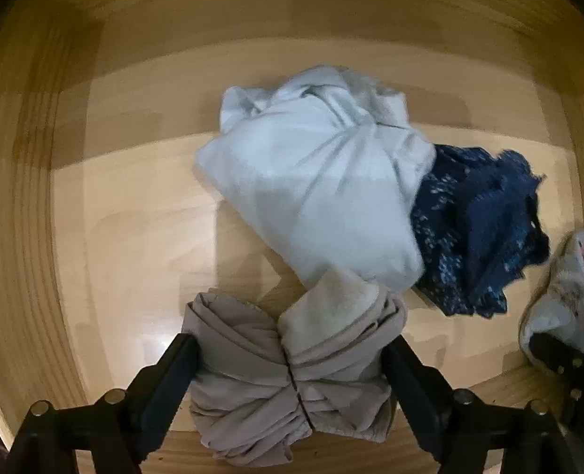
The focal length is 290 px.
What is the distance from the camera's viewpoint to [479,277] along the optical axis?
9.0cm

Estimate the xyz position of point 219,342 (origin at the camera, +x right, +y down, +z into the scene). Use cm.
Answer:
(-2.7, 4.0, 10.2)

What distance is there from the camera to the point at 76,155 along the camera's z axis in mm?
127

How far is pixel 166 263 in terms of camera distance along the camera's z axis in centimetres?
13.1

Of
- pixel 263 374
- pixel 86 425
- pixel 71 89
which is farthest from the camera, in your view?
pixel 71 89

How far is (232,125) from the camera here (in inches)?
4.30

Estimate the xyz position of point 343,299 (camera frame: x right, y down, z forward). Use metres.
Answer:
(0.017, 0.021, 0.094)

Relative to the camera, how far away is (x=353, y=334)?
91 millimetres

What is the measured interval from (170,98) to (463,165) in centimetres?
14.5

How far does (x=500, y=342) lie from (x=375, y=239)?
0.133 meters

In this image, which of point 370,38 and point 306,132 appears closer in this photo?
point 306,132

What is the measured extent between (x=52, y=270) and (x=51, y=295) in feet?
0.047

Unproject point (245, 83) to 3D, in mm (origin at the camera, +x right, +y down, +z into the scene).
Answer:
(-23, -79, 133)

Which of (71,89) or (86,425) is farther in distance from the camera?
(71,89)

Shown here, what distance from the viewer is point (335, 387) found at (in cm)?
9.3

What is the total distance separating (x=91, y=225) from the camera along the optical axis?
0.421 feet

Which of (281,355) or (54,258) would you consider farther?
(54,258)

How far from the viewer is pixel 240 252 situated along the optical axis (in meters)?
0.134

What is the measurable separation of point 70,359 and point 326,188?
0.170 metres

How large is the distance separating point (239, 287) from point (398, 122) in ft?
0.331

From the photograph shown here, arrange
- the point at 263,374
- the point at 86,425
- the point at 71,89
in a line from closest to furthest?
the point at 86,425 < the point at 263,374 < the point at 71,89

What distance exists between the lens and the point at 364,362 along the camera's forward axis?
0.094 meters

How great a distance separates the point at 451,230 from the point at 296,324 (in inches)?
2.67
